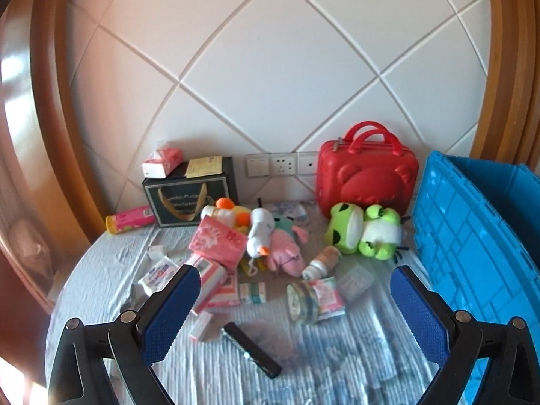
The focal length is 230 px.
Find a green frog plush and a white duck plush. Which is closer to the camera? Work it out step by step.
Green frog plush: at (361, 230), depth ≈ 59.2 cm
White duck plush: at (259, 232), depth ≈ 50.4 cm
Compare the depths: 50.4 < 59.2
Closer: white duck plush
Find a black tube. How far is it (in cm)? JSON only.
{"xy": [252, 345], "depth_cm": 39.1}
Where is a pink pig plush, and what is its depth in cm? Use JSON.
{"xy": [285, 254], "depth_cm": 52.3}
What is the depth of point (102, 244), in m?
0.60
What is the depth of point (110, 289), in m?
0.47
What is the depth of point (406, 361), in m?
0.36
